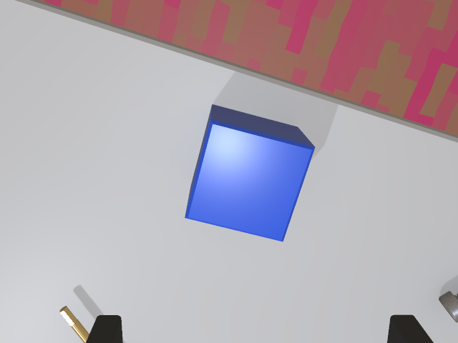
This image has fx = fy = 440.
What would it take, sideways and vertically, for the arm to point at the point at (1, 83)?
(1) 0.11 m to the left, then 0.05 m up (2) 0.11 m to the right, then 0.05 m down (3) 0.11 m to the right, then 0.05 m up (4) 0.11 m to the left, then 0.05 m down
1
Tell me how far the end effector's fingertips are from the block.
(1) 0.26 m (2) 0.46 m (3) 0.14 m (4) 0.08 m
4
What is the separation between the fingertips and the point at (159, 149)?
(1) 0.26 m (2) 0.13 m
2
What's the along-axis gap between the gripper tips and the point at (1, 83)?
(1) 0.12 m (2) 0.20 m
1
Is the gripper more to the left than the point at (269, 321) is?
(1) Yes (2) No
1
